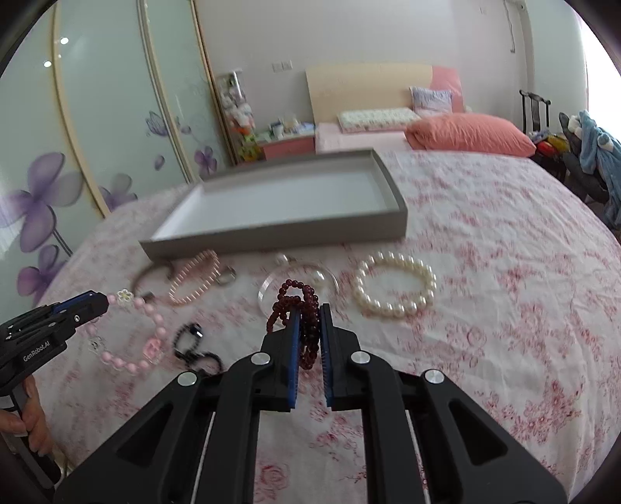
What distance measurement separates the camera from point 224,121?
1983 millimetres

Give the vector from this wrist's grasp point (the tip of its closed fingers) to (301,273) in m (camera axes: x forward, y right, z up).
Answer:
(0.090, -0.009, 0.016)

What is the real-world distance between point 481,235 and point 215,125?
7.490ft

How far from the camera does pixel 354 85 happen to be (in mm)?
1718

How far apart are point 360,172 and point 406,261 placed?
0.214 m

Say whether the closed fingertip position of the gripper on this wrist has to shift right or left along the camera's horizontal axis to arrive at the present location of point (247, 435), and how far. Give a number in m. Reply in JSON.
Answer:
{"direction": "left", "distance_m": 0.016}

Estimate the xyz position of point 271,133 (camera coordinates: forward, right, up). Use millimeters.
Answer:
(1930, -339, 1054)

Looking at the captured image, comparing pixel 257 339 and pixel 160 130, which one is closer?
pixel 257 339

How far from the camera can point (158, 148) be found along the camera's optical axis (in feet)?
3.909

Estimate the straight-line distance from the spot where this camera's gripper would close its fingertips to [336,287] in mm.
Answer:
72

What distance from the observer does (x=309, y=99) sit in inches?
74.59

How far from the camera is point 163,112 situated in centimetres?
117.7

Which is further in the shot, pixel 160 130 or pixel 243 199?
pixel 160 130

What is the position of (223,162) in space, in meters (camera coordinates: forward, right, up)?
(2.051, -0.818, 0.842)

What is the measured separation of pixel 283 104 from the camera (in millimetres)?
1928

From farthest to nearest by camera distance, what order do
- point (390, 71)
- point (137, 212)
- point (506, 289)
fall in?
1. point (390, 71)
2. point (137, 212)
3. point (506, 289)

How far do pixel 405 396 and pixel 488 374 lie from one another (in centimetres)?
10.9

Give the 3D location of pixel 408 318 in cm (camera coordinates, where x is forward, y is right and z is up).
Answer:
(16.2, 7.3, -5.0)

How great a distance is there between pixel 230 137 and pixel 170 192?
187.9 centimetres

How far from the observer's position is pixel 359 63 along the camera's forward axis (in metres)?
1.594

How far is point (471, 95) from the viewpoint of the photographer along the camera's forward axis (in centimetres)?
163.3

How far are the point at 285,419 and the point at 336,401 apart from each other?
87mm

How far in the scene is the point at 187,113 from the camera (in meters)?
1.437

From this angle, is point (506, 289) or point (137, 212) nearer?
point (506, 289)

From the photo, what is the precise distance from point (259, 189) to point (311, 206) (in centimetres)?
12.0

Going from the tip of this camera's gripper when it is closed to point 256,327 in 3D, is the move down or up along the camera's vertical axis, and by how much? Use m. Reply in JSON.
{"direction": "down", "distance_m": 0.024}

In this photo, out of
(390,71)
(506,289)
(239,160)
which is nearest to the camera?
(506,289)
